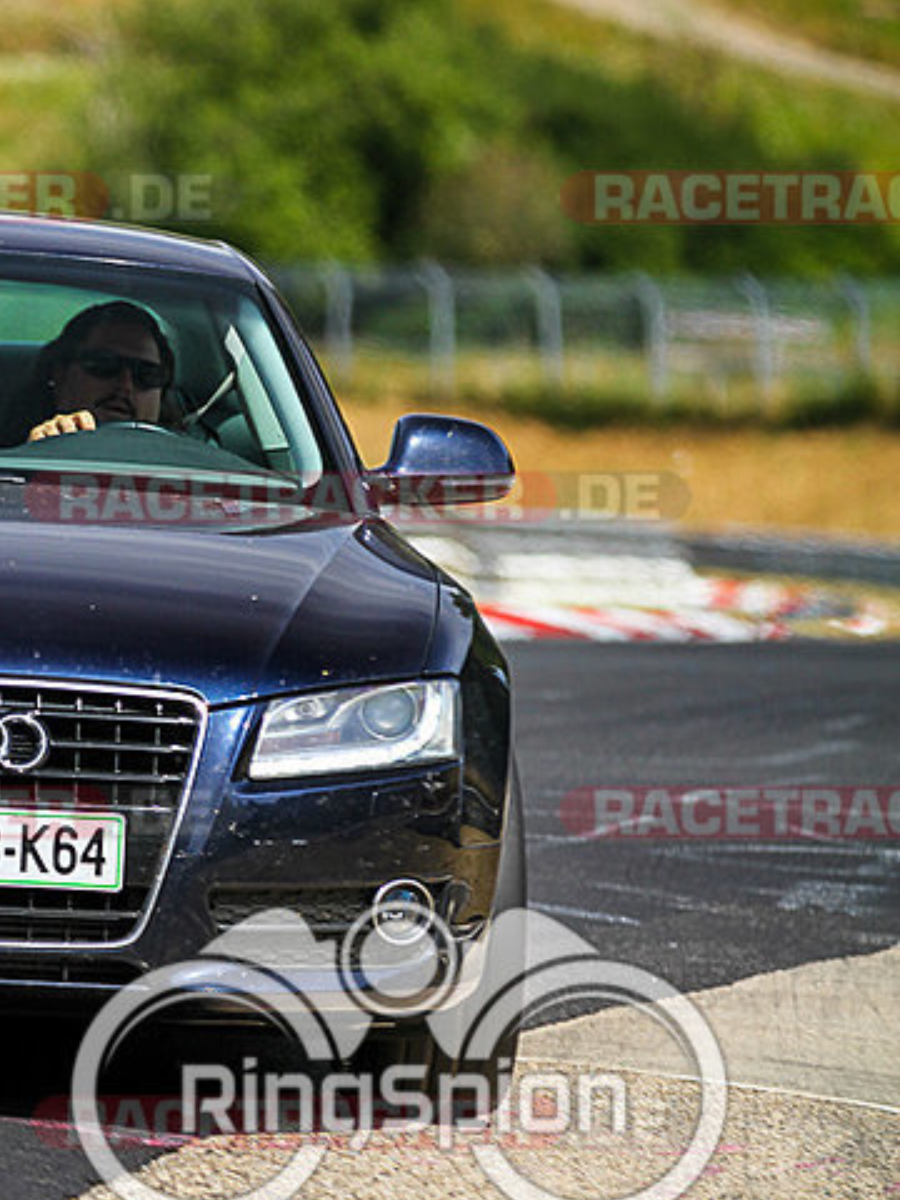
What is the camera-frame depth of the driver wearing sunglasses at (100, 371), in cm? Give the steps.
Edge pixels: (41, 369), (174, 369)
True size across the view ≈ 27.7 cm
Size in pixels = 174 - 41 = 133 px
Focal length ≈ 6730 px
Depth = focal length × true size / size in pixels = 6730 × 27.7 / 133 = 1401.7 cm
